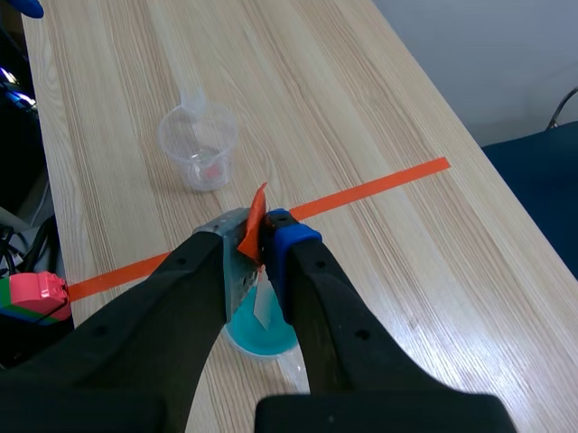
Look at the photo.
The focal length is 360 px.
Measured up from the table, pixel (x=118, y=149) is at 0 mm.
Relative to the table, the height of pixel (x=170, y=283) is 352 mm.
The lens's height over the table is 434 mm.
